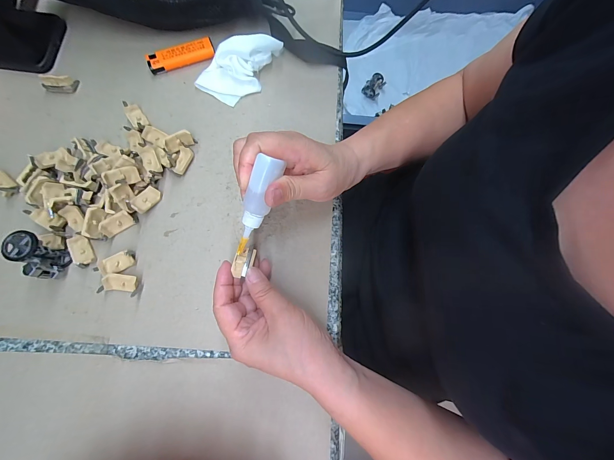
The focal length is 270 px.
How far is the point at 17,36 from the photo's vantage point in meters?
0.359

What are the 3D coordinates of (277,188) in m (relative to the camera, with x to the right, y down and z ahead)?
(-0.023, -0.033, 0.215)

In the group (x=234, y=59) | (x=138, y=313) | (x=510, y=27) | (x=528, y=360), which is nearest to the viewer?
(x=528, y=360)

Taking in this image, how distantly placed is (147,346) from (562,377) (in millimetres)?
317

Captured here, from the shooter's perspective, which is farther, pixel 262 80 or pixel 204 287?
pixel 262 80

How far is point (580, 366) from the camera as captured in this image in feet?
0.429

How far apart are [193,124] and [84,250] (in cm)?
18.1

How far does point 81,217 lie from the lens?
0.289m

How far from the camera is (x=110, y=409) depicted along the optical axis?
254 millimetres

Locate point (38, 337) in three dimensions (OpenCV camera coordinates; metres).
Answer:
(-0.264, 0.106, 0.270)

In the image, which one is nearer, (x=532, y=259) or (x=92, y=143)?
(x=532, y=259)

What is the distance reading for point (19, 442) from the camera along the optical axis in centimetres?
25.1

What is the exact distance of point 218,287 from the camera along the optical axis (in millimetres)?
233

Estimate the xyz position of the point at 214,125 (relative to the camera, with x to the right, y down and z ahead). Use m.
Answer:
(-0.110, -0.125, 0.326)

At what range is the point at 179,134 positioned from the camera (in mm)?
303

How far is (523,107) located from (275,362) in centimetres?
24.1

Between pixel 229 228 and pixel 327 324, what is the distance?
0.477 feet

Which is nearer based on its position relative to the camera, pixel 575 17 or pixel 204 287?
pixel 575 17

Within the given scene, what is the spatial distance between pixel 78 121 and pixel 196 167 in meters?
0.155

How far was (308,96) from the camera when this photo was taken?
338 mm

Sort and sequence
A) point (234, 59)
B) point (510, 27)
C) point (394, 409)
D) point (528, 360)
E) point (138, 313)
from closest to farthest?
point (528, 360)
point (394, 409)
point (138, 313)
point (234, 59)
point (510, 27)

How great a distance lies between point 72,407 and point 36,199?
211mm

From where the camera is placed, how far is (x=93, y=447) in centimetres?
24.7
